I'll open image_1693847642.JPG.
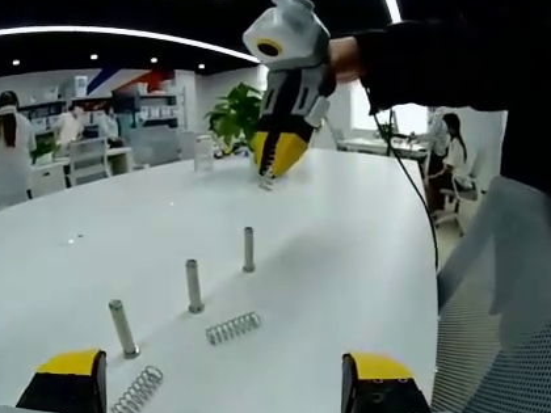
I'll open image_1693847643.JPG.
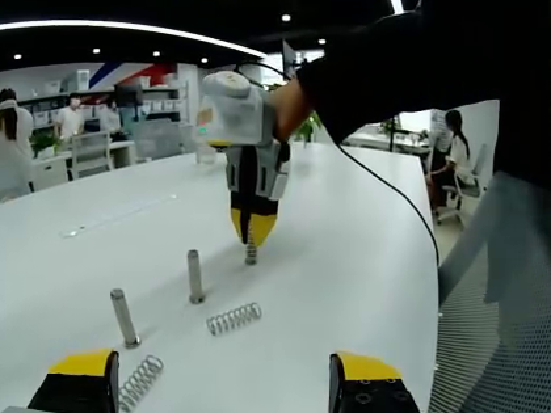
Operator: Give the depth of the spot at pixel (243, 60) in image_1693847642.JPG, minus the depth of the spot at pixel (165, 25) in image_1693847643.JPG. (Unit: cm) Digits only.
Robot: 224
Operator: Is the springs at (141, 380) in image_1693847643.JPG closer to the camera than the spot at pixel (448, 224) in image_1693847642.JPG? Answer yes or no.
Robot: Yes
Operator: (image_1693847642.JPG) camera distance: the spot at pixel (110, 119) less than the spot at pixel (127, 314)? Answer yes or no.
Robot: No
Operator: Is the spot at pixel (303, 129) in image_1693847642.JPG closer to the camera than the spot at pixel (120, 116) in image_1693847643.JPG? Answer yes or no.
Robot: Yes
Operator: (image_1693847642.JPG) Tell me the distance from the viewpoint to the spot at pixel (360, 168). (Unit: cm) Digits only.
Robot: 125
